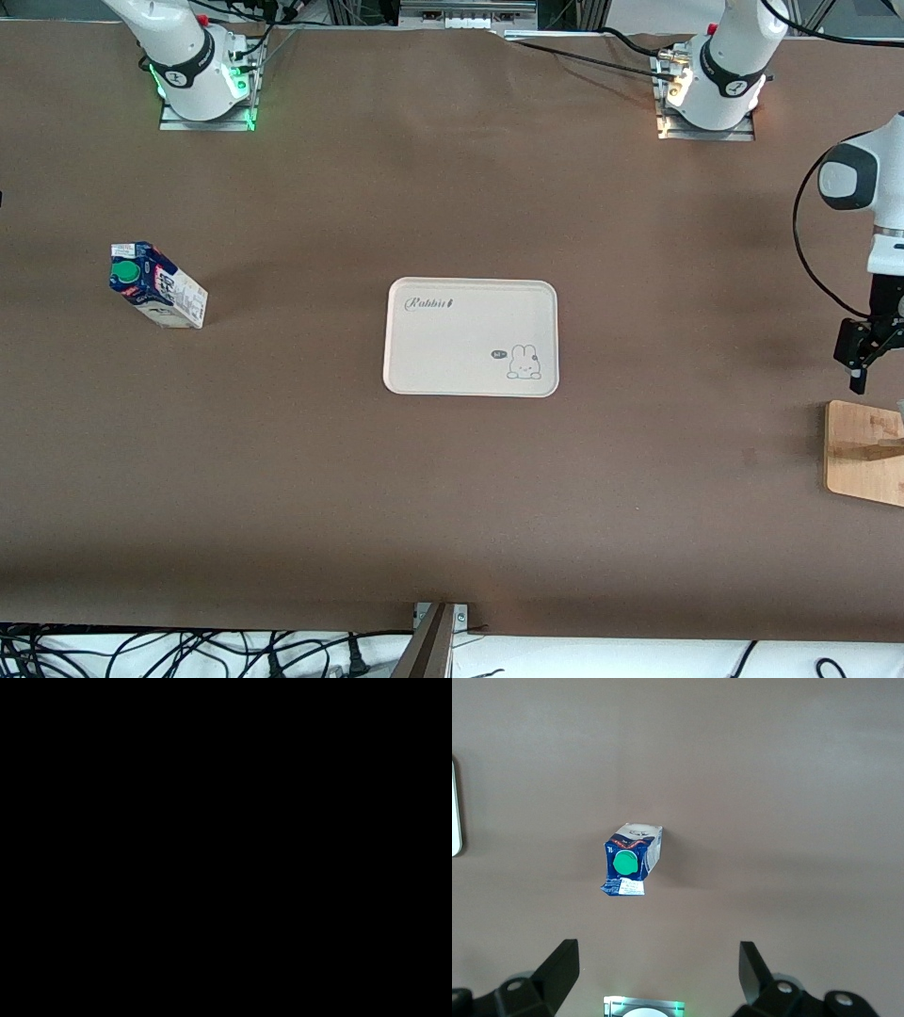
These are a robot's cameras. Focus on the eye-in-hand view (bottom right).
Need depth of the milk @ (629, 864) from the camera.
Somewhere near 37.0 cm.

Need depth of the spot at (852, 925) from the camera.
Somewhere near 60.6 cm.

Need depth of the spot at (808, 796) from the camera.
Somewhere near 54.2 cm.

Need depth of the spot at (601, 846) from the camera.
Somewhere near 57.2 cm.

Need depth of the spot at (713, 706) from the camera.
Somewhere near 50.6 cm.

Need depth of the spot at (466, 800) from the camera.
Somewhere near 55.2 cm.

